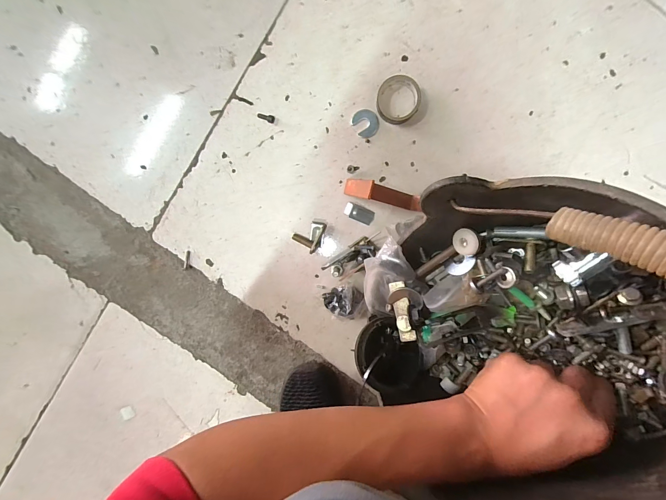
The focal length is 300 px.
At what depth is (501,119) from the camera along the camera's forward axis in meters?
0.38

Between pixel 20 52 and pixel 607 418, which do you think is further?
pixel 20 52

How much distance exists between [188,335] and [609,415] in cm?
50.2

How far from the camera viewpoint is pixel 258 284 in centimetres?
44.7

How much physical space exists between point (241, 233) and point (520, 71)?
1.373ft

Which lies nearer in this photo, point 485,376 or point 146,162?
point 485,376

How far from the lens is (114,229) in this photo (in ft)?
1.51

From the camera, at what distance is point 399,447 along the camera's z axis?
0.24m

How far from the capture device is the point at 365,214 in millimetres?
415

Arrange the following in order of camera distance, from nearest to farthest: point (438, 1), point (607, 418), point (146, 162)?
point (607, 418) < point (438, 1) < point (146, 162)

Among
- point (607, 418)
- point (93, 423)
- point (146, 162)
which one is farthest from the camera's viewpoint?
point (93, 423)

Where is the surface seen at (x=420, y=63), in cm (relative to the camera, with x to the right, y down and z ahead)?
(11.0, -23.4, 38.3)

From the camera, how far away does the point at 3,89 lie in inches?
17.91

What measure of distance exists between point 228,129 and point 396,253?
288mm

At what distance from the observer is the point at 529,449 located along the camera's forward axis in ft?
0.77

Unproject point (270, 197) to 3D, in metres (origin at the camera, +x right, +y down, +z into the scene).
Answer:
(-0.087, -0.073, 0.424)

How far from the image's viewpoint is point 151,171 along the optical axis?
17.09 inches

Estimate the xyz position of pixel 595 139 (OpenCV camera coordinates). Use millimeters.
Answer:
(332, -140, 385)

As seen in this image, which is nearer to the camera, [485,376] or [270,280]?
[485,376]

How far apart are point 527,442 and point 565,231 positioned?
0.570 feet

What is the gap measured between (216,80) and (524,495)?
1.803ft

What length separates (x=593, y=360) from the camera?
28.9 centimetres

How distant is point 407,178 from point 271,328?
290mm
